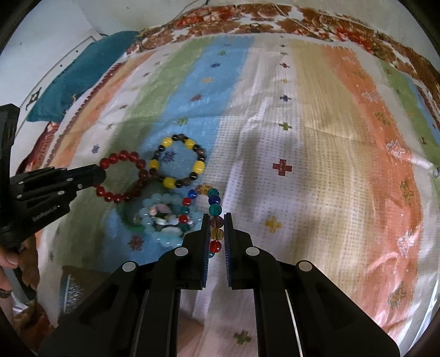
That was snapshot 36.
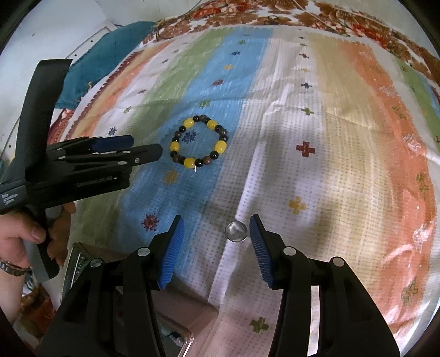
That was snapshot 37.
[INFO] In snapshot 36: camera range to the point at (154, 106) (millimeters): 275
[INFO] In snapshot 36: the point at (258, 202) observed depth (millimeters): 159
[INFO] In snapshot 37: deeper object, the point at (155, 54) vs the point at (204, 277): point at (155, 54)
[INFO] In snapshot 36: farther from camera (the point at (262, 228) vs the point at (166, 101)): point at (166, 101)
